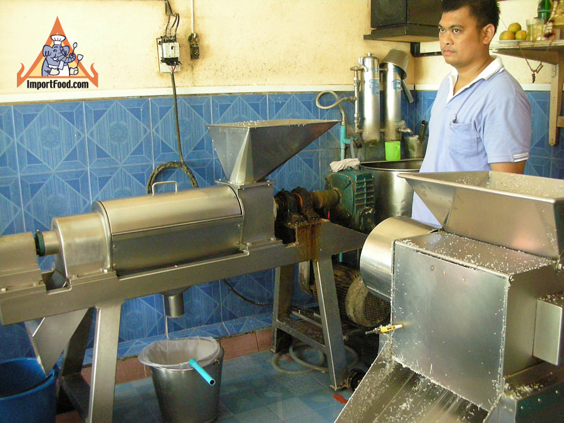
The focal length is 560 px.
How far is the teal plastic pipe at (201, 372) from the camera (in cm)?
250.0
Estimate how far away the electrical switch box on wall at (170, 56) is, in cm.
309.8
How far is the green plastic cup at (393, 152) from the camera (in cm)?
393.8
